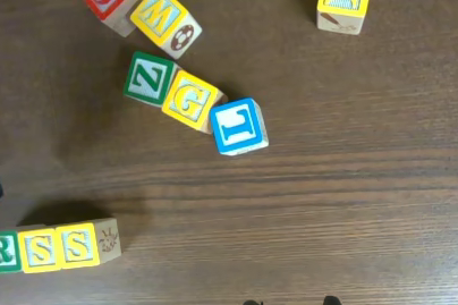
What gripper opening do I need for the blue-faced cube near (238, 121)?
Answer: 1.3 in.
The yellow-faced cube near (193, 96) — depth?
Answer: 9.5 in.
